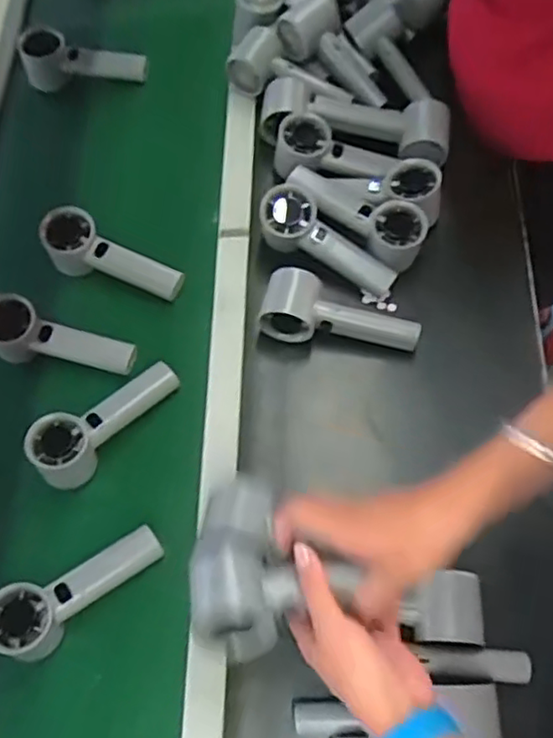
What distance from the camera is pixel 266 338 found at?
27.20 inches

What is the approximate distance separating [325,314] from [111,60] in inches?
18.24

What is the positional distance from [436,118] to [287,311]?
0.897ft

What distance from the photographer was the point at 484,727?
496mm

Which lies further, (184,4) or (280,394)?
(184,4)

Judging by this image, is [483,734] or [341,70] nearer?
[483,734]

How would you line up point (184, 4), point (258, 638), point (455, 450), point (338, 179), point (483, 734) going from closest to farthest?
point (258, 638) < point (483, 734) < point (455, 450) < point (338, 179) < point (184, 4)

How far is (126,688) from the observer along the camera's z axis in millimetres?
590

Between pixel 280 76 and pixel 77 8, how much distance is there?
1.150 feet

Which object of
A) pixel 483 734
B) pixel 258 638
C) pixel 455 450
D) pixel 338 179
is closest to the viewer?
pixel 258 638

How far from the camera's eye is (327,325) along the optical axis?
664mm

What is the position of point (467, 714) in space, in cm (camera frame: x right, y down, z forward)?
(14.4, 26.1, 49.5)

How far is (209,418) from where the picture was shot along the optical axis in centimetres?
65.9

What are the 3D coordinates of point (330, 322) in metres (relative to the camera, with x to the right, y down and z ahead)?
(0.054, -0.046, 0.664)

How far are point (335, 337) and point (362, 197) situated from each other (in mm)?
154

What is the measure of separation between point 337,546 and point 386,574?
0.037m

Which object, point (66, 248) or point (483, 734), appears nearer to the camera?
point (483, 734)

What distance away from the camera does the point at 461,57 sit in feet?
2.442

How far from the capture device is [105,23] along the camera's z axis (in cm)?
92.5

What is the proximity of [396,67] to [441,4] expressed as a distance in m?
0.101

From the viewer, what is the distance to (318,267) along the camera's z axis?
712 millimetres

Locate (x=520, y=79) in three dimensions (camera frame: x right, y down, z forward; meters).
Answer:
(0.249, -0.294, 0.693)

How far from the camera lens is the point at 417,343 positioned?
26.47 inches
